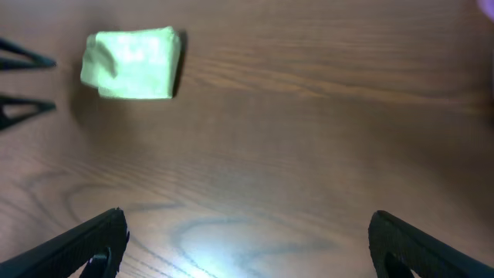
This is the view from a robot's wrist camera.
[request] How far apart sideways are the gripper tips and the cloth at (131, 58), and in what direction? A rough figure will do.
[reply] 0.19 metres left
[request] How much distance separates the camera from the cloth at (131, 58)? A rough figure will do.
[reply] About 0.40 metres
